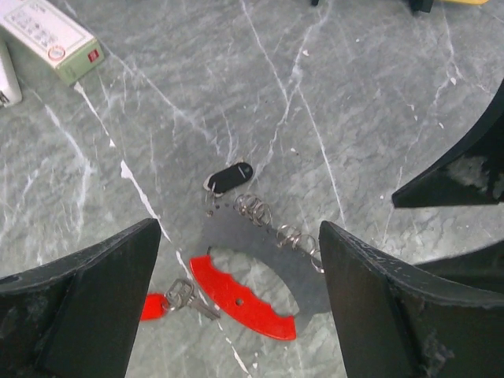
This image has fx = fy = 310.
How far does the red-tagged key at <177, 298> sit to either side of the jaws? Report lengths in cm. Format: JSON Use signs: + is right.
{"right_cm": -6.8}
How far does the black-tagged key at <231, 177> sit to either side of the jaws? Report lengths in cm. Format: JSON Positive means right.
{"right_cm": -2.4}
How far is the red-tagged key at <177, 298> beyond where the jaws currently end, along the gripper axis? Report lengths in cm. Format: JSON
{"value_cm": 2.3}
